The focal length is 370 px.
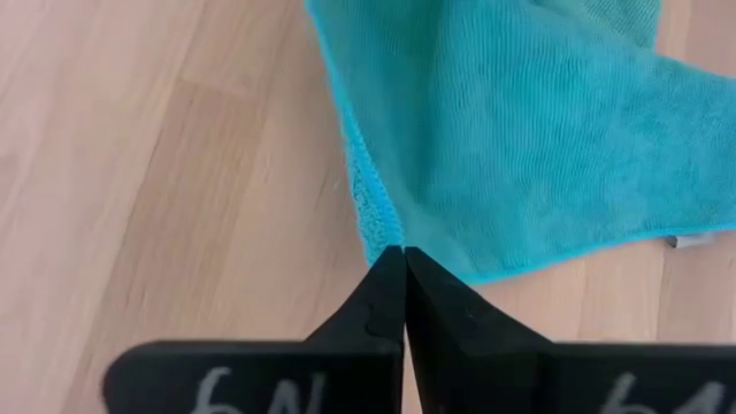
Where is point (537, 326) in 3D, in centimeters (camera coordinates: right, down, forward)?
(9.1, 6.4, 19.7)

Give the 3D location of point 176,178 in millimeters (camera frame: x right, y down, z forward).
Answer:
(-93, -13, 181)

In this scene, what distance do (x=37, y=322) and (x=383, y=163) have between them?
17.2 centimetres

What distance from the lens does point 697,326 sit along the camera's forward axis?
0.21 meters

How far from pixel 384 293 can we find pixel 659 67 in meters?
0.22

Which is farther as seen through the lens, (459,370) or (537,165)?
(537,165)

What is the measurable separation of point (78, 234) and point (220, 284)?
6.9 centimetres

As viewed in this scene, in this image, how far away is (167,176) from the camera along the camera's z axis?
180mm

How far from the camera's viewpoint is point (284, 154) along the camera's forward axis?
0.19 metres

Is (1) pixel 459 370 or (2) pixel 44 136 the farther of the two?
(2) pixel 44 136

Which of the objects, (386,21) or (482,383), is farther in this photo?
(386,21)

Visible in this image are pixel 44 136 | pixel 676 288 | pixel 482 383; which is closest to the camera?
pixel 482 383

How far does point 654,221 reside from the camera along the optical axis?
0.678 ft

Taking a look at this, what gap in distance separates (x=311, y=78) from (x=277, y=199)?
0.218ft

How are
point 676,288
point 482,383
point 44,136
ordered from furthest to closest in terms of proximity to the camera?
point 676,288 > point 44,136 > point 482,383

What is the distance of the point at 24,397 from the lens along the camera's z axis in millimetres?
160

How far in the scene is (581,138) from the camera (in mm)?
195

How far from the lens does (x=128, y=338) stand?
16.9 centimetres

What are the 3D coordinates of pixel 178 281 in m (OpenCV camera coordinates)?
(-0.089, 0.035, 0.175)

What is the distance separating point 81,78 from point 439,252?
19.5 centimetres

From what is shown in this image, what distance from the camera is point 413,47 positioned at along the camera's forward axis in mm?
190

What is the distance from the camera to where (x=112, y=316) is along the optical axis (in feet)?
0.56

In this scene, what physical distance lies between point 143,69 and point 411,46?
0.14m
